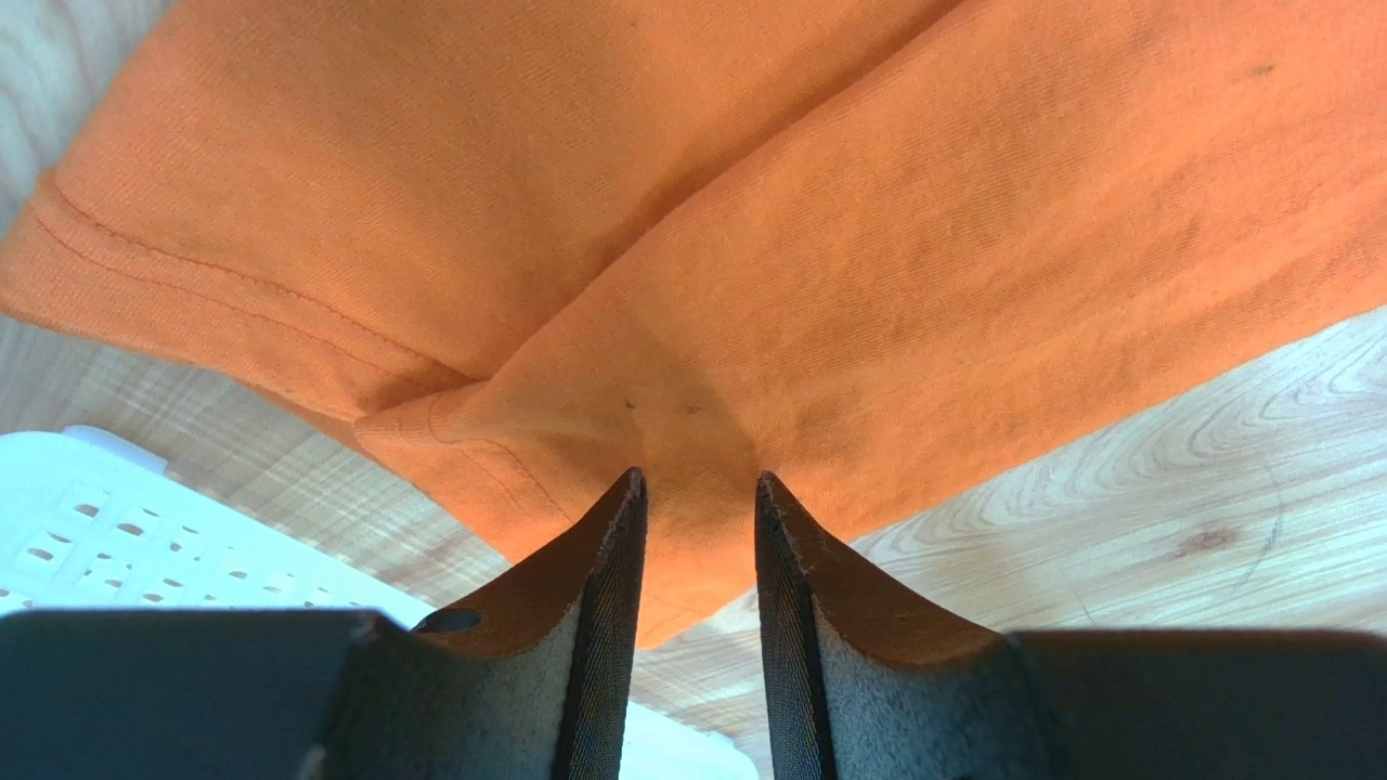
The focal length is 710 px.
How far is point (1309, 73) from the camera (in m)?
0.103
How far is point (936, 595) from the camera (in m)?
0.219
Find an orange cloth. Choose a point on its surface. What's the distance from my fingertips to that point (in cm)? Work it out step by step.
Where the fingertips would meet: pixel (699, 487), depth ≈ 14.9 cm
Orange cloth: pixel (835, 242), depth ≈ 11.9 cm
Ahead = object depth - fingertip depth = 11.9 - 14.9 = -3.0 cm
Right of the fingertips ≈ 2.3 cm
Down from the fingertips ≈ -4.5 cm
Distance = sqrt(ahead^2 + right^2 + down^2) = sqrt((-3.0)^2 + 2.3^2 + (-4.5)^2) = 5.9 cm
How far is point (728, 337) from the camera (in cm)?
13.1
